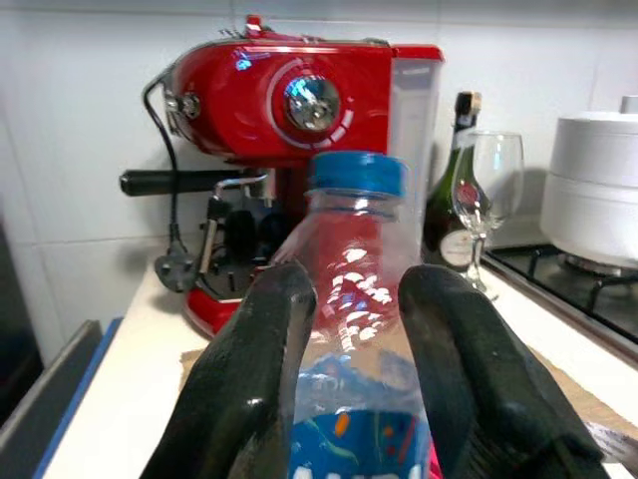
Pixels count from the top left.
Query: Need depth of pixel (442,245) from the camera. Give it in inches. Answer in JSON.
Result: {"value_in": 21.4}
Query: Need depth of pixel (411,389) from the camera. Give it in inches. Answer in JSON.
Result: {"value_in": 4.2}
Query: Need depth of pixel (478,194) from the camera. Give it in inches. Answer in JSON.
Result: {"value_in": 19.1}
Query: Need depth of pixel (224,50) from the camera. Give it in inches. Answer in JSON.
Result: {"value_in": 12.9}
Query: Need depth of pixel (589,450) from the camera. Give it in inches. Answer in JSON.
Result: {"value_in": 2.1}
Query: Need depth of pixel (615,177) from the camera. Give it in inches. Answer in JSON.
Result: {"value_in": 17.8}
